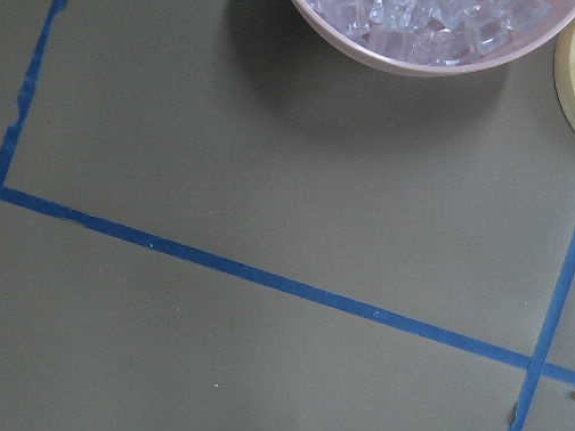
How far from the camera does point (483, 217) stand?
0.37 meters

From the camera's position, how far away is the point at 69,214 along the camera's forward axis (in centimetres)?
36.9

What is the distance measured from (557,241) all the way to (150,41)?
322mm

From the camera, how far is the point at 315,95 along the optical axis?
37.3 cm

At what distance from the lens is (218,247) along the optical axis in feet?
1.22

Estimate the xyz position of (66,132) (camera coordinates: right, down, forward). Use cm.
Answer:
(-15.1, -5.7, 37.0)

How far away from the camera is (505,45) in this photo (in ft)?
0.98

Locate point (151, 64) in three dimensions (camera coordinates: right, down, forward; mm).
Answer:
(-94, -105, 372)

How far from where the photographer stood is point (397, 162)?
373 mm

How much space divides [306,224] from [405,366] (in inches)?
4.88

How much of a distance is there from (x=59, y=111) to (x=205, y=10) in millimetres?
122

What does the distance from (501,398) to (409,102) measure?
0.22 meters

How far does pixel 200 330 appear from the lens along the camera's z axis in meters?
0.37

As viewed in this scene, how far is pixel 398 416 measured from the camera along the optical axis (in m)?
0.37

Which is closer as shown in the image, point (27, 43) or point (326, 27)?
point (326, 27)

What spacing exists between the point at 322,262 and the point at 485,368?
141mm

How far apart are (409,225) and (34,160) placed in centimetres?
26.3

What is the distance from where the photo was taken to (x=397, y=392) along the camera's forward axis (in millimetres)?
370

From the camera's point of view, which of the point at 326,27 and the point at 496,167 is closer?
the point at 326,27

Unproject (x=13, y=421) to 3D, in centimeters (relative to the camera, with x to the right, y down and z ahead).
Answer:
(-18.8, 14.1, 36.6)

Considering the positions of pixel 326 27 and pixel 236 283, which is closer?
pixel 326 27
